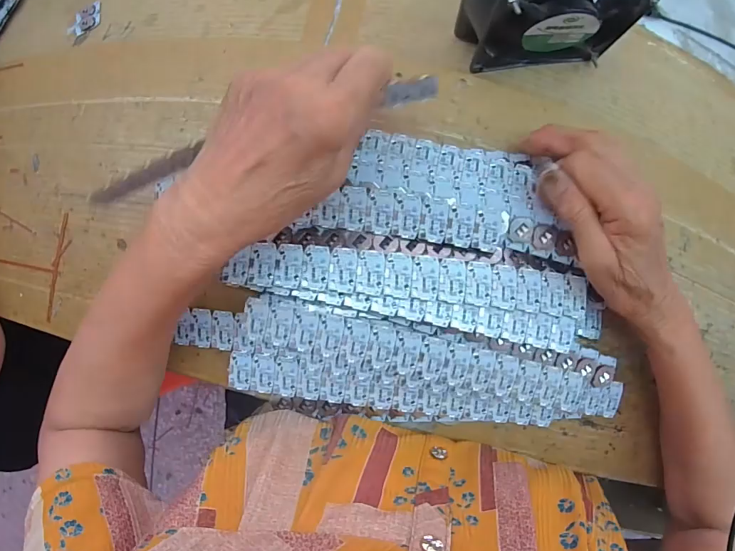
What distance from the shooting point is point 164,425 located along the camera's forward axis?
1.120 meters

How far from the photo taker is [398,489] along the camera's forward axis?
0.247 meters

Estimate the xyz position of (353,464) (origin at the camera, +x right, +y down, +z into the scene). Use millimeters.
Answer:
(-8, 115, 252)

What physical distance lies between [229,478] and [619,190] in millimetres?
291

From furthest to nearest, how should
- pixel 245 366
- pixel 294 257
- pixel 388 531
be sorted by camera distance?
pixel 245 366, pixel 294 257, pixel 388 531

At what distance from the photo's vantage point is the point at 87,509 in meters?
0.192

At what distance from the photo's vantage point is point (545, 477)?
273mm

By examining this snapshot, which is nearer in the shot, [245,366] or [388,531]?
[388,531]

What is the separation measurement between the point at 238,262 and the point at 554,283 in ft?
0.707

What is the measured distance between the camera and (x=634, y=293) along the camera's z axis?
0.780 ft

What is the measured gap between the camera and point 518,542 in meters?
0.202

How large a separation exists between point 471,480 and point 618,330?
169mm

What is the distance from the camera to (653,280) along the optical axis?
0.756 ft

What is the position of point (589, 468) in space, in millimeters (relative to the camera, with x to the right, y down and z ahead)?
(196, 157, 317)

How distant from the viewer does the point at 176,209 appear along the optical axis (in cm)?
21.2

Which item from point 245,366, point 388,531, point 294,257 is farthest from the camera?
point 245,366

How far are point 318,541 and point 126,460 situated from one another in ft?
0.605

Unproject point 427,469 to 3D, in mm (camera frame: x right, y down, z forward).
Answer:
(42, 129, 273)

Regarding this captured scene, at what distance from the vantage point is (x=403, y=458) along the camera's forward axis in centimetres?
27.6

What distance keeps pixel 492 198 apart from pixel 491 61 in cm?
10.9

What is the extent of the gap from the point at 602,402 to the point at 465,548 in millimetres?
171

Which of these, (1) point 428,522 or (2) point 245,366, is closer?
(1) point 428,522

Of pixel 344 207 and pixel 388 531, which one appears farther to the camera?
pixel 344 207
